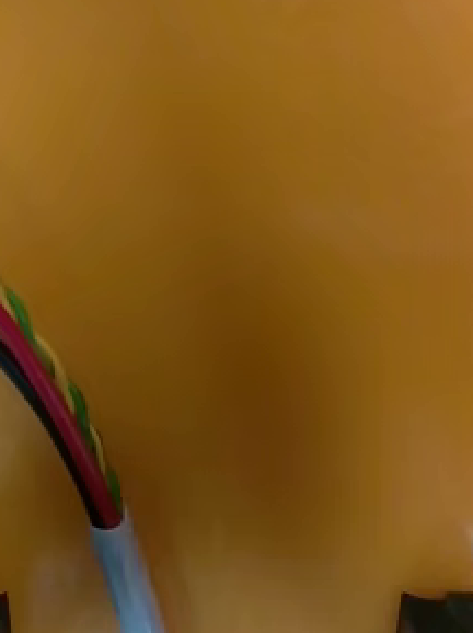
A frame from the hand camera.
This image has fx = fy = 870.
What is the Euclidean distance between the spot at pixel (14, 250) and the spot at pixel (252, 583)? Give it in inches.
2
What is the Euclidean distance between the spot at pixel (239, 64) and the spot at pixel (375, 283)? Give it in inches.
1
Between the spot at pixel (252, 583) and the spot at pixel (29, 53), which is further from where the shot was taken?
spot at pixel (252, 583)
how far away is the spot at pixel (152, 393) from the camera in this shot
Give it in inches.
4
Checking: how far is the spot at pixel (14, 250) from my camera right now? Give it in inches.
3
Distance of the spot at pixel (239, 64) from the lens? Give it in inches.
3
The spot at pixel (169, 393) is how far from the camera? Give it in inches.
4
